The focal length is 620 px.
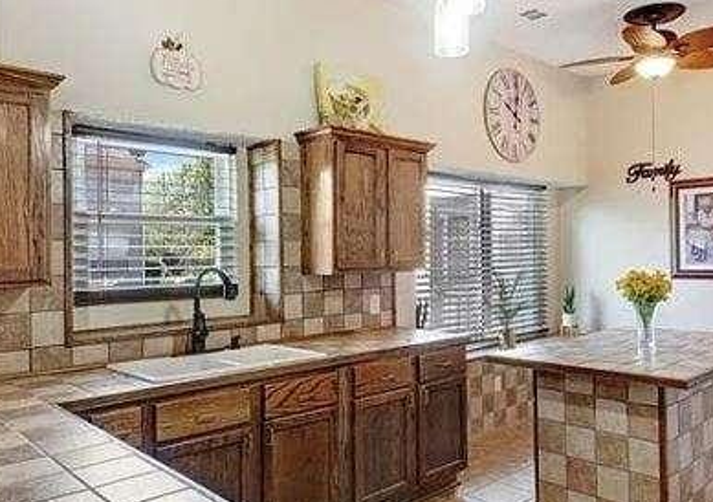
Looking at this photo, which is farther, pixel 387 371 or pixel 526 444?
pixel 526 444

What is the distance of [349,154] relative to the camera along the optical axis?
3214mm

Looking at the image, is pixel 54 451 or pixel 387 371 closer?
pixel 54 451

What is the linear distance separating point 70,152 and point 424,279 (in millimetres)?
2475

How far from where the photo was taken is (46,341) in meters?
2.37

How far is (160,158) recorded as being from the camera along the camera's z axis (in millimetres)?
2931

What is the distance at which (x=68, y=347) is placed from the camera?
95.5 inches

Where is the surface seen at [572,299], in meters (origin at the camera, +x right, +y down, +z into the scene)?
(1.84, 0.43, 5.38)

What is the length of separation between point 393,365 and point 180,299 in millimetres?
1067

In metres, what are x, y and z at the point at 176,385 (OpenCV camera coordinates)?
(-0.64, 0.48, 2.12)

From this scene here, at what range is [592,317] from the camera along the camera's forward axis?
5441mm

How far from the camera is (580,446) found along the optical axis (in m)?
2.52

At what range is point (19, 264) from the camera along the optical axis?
6.87 feet

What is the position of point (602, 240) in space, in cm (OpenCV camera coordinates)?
(208, -7, 543)

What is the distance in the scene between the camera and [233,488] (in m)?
2.27

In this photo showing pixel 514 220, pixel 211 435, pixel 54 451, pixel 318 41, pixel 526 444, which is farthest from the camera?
pixel 514 220

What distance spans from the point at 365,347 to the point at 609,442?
111 cm

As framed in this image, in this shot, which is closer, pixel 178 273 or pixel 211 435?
pixel 211 435

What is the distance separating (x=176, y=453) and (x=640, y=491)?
5.69 ft

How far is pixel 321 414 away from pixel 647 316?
1.59 metres

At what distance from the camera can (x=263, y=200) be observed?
320cm

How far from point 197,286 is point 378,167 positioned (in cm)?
118

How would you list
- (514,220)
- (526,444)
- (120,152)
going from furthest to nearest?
(514,220)
(526,444)
(120,152)
